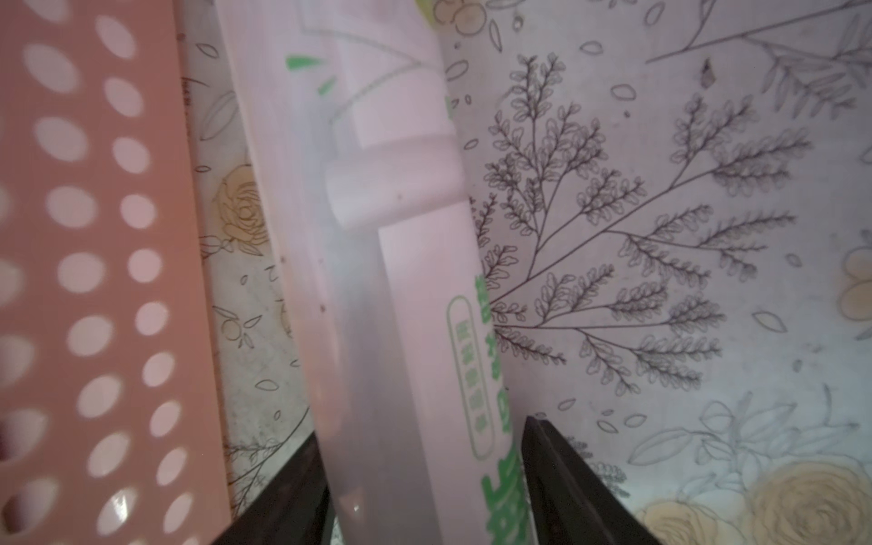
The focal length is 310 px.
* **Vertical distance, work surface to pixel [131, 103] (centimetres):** 2.1
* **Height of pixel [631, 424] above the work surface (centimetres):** 0.0
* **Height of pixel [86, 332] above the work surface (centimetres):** 4.0
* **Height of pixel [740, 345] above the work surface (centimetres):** 0.0
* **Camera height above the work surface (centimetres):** 10.1
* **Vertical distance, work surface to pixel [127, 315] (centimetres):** 3.1
